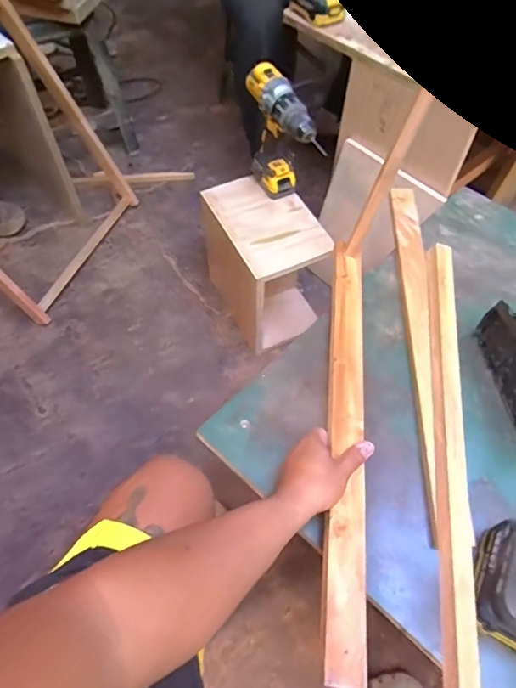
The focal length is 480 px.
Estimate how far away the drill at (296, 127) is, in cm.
97.2
